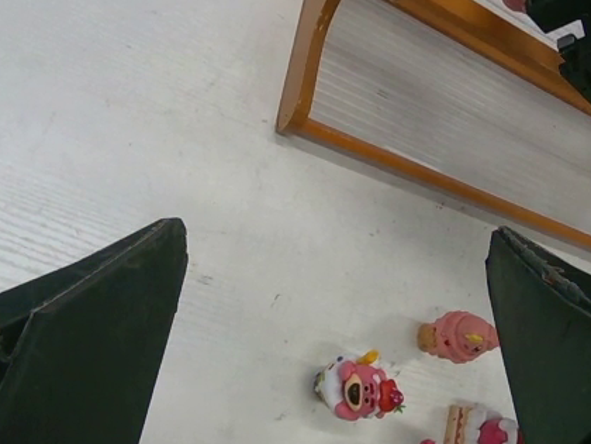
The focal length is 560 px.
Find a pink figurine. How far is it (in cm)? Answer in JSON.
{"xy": [460, 336], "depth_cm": 39.3}
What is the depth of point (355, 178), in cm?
45.7
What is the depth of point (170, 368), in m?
0.341
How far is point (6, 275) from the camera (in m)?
0.311
